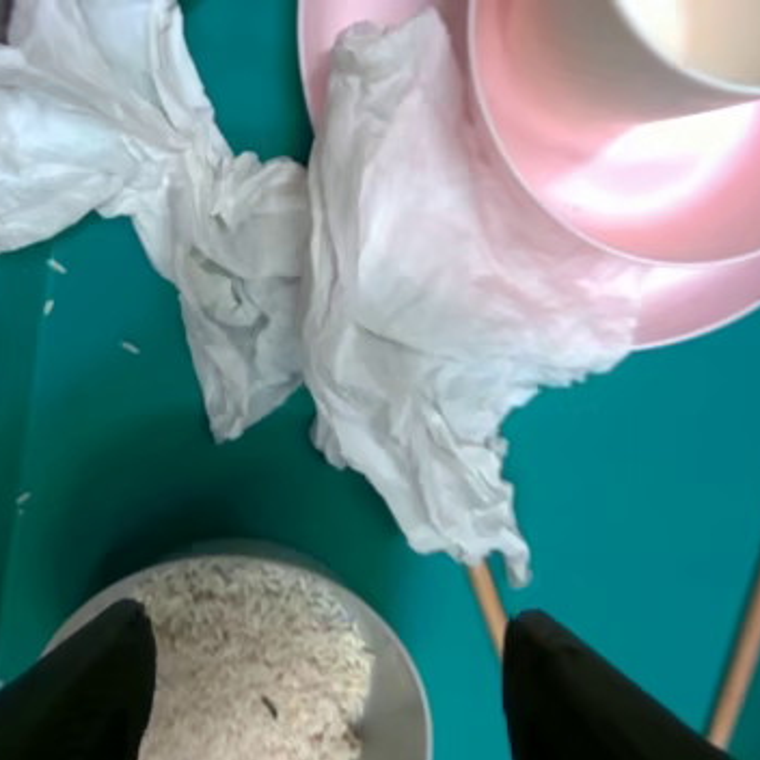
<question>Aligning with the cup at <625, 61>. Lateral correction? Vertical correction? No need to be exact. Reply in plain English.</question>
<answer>You'd go 64 mm right and 70 mm up.</answer>
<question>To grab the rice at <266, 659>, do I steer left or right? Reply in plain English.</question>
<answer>My answer: left.</answer>
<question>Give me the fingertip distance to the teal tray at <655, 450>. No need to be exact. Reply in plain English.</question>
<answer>190 mm, roughly.</answer>
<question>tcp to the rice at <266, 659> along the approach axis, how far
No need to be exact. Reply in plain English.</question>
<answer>Approximately 103 mm.</answer>
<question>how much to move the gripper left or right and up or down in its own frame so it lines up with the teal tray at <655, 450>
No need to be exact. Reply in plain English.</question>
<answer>Move the gripper 114 mm right and 55 mm down.</answer>
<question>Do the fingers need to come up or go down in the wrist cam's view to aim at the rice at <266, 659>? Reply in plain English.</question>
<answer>Shift down.</answer>
